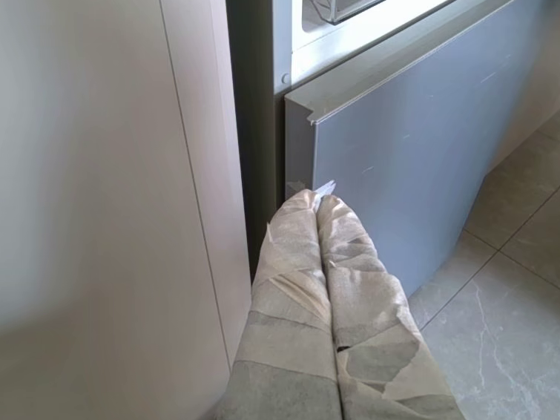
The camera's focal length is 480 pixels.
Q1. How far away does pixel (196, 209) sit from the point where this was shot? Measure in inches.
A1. 22.4

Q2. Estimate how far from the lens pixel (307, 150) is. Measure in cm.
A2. 53.4

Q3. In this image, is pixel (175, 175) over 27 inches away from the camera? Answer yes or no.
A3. No.

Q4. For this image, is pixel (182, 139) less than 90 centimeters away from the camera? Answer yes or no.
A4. Yes.

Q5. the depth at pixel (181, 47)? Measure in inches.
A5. 16.8

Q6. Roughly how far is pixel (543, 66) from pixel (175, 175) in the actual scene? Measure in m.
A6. 1.153

